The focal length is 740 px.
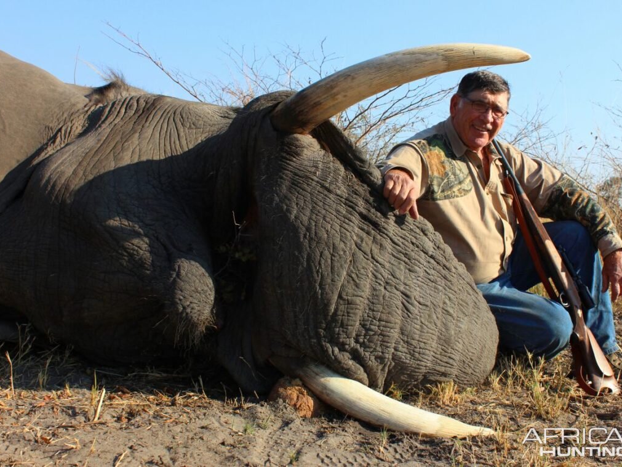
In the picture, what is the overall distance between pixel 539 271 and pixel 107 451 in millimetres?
2641

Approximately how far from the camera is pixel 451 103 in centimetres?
444

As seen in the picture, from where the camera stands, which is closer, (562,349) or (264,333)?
(264,333)

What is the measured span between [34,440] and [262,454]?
0.87 m

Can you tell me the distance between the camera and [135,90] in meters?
4.71

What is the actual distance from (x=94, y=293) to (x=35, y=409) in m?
0.66

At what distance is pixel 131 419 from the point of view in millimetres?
3094

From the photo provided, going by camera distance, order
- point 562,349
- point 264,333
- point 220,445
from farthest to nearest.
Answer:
1. point 562,349
2. point 264,333
3. point 220,445

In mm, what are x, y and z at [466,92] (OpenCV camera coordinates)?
(917, -835, 4350)

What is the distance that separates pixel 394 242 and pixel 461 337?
569 millimetres

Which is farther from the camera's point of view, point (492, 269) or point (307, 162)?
point (492, 269)

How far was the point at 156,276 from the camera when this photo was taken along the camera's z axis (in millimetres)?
3403

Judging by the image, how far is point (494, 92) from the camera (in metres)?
4.30

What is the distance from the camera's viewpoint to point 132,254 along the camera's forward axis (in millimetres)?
3474

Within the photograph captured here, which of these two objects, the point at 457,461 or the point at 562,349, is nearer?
the point at 457,461

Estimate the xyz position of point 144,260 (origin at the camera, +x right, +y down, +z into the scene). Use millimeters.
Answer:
(-780, 128, 3450)

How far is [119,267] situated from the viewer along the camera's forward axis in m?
3.51

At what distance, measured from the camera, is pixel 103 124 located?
4.13m

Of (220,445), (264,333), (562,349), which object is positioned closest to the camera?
(220,445)

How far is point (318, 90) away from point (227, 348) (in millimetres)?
1296

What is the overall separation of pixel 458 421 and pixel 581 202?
1941 mm

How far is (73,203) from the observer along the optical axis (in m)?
3.66

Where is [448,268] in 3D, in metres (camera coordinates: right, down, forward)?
(0.67, 0.17, 3.56)
